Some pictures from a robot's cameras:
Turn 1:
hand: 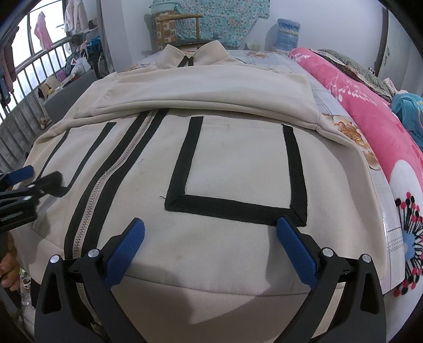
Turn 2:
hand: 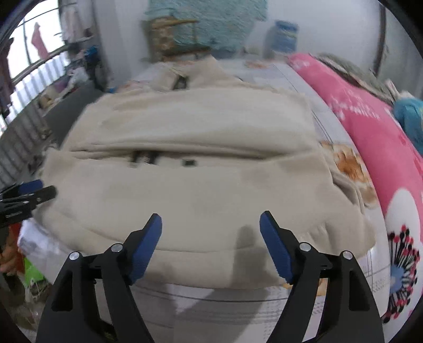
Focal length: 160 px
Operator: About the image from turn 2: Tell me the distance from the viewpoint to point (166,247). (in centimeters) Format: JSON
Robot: {"estimate_cm": 12.4}
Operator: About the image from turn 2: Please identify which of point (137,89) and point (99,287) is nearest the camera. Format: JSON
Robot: {"estimate": "point (99,287)"}
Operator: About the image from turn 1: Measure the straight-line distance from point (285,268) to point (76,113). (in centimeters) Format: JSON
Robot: {"estimate_cm": 37.0}
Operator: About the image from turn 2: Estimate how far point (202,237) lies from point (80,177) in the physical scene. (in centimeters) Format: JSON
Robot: {"estimate_cm": 20.1}
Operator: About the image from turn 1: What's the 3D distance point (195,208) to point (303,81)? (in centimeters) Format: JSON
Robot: {"estimate_cm": 31.5}
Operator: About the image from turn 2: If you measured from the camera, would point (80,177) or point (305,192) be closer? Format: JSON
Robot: {"estimate": "point (305,192)"}
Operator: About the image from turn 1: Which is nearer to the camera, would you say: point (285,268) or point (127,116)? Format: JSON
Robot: {"estimate": "point (285,268)"}
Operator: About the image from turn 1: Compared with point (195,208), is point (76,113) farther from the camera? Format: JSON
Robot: {"estimate": true}
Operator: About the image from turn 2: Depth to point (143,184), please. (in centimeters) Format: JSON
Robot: {"estimate_cm": 17.5}
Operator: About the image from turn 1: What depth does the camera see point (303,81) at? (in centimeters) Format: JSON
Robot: {"estimate_cm": 24.5}
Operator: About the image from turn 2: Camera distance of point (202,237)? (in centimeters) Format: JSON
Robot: {"estimate_cm": 13.3}
